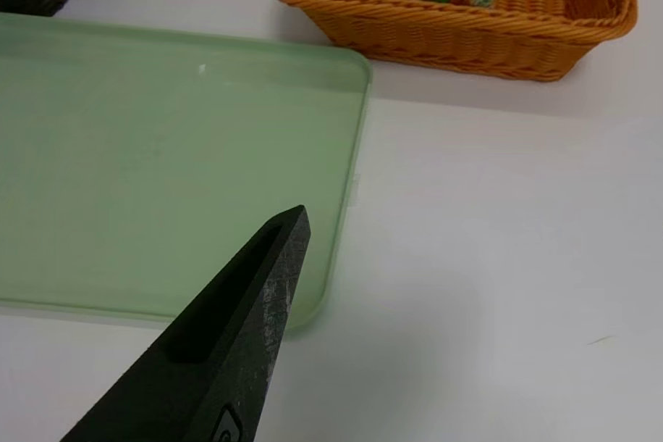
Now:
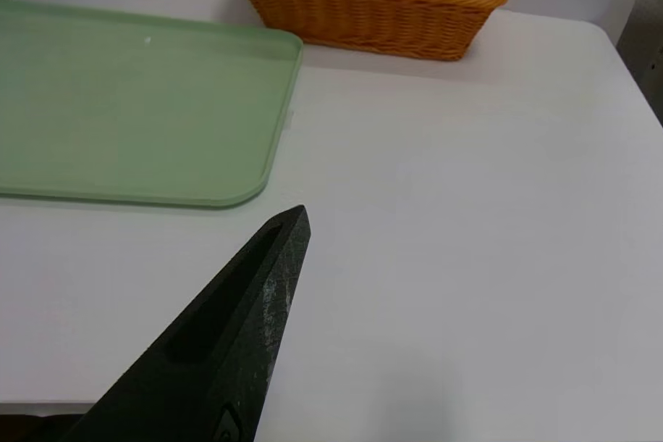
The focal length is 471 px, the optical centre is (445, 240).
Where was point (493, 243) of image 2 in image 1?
[578, 384]
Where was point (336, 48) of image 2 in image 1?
[412, 68]
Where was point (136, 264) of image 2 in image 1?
hidden
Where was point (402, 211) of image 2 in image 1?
[476, 334]
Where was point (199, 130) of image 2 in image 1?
[258, 212]
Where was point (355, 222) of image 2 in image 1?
[424, 351]
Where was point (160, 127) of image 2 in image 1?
[218, 208]
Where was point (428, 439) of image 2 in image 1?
out of view
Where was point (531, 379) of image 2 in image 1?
out of view
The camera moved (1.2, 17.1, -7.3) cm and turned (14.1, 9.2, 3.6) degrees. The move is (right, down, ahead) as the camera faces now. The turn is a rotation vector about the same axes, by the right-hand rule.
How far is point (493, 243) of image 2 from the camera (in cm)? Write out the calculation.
In image 1: (578, 384)
Lens distortion: small
With the camera's turn undone = (578, 384) rotated by (-14.1, -9.2, -3.6) degrees = (522, 509)
Shift in y = 509 - 243 = 266 px
Pixels from centre = 509 - 240 = 269 px
Depth = (focal length * move down - pixels from centre * move ahead) / shift = (471 * 17.1 - 269 * (-7.3)) / 266 = (8054.1 - (-1963.7)) / 266 = 10017.8 / 266 = 37.7 cm
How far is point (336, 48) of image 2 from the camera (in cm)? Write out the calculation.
In image 1: (412, 68)
Lens distortion: small
With the camera's turn undone = (412, 68) rotated by (-14.1, -9.2, -3.6) degrees = (331, 193)
Shift in y = 193 - 48 = 145 px
Pixels from centre = 193 - 240 = -47 px
Depth = (focal length * move down - pixels from centre * move ahead) / shift = (471 * 17.1 - (-47) * (-7.3)) / 145 = (8054.1 - 343.1) / 145 = 7711 / 145 = 53.2 cm
